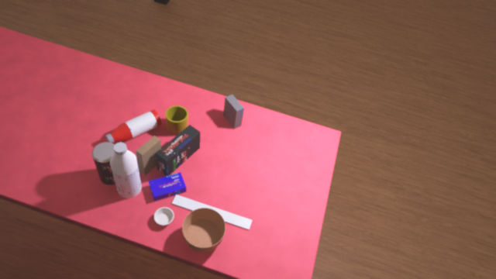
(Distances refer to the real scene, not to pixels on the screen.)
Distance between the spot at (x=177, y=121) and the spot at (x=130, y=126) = 142 mm
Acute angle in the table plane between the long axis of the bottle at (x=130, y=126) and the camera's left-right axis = 38°
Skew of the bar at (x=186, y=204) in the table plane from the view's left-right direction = 17°
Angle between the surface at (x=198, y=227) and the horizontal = 0°
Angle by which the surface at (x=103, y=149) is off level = 0°
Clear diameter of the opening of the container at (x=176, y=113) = 61 mm
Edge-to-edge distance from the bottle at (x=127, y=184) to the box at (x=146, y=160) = 24 mm
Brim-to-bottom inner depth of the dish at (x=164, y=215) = 16 mm
